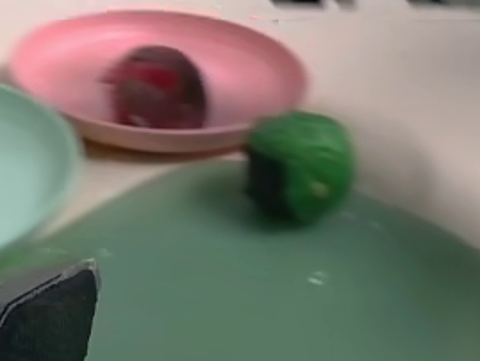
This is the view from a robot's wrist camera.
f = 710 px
For the red fruit at (157, 86), the width is 5.2 centimetres.
The red fruit at (157, 86) lies at roughly 38.3 centimetres from the camera.
The true width of the green fruit at (300, 163) is 5.2 centimetres.
The camera is separated from the green fruit at (300, 163) by 32.8 centimetres.
The distance of the green fruit at (300, 163) from the red fruit at (157, 86) is about 10.4 centimetres.
